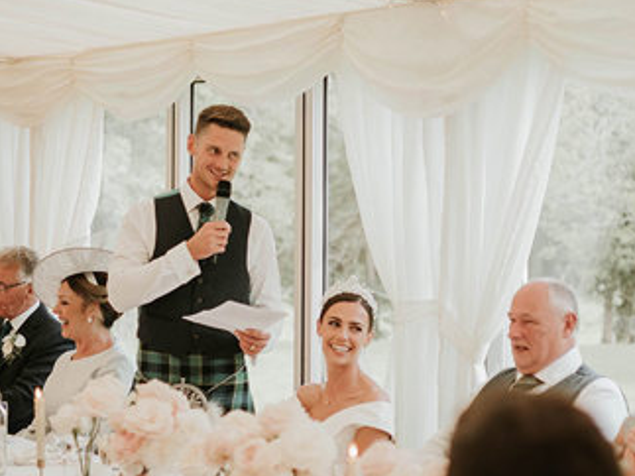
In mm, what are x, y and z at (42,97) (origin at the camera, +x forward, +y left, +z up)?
(8166, 1584, 809)

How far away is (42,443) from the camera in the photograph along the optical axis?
3644mm

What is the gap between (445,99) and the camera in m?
5.56

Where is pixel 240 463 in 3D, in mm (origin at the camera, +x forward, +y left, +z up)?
(2898, 158, -463)

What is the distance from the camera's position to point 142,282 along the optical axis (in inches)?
193

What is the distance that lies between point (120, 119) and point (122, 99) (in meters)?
0.15

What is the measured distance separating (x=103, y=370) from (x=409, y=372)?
158 centimetres

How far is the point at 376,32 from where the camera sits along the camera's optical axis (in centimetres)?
587

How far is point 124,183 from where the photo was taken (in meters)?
8.34

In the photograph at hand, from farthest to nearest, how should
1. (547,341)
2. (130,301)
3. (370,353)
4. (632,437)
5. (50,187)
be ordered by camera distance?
(50,187) > (370,353) > (130,301) > (547,341) > (632,437)

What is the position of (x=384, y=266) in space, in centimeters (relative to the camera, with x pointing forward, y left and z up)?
(600, -29, -12)

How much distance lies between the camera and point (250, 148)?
7.42 m

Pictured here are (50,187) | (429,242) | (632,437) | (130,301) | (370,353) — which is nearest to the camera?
(632,437)

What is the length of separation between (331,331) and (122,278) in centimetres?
96

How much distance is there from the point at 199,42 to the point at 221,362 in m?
2.27

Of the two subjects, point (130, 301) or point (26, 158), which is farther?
point (26, 158)

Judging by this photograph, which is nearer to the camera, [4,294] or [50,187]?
[4,294]

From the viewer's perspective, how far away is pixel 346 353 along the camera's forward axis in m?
4.35

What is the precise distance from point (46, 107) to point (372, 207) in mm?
2837

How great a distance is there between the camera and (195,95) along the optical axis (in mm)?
7936

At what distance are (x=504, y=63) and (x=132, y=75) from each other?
2.65 metres

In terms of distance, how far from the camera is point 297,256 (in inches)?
280
